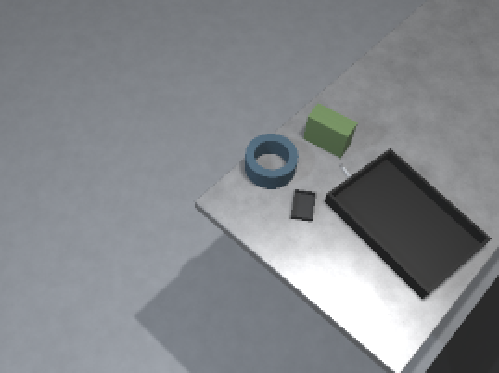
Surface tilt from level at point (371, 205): 0°
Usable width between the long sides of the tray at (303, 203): 4.3 cm
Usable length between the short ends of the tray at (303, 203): 6.2 cm
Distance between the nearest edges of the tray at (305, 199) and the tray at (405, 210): 2.0 cm
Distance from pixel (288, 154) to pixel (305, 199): 10.4 cm
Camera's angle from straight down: 32°
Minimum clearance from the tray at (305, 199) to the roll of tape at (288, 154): 2.4 cm
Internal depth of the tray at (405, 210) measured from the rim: 2.9 cm
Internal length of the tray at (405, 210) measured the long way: 27.0 cm
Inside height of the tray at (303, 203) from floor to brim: 1.0 cm
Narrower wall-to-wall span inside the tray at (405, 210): 17.7 cm
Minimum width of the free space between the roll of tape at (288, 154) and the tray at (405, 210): 8.7 cm
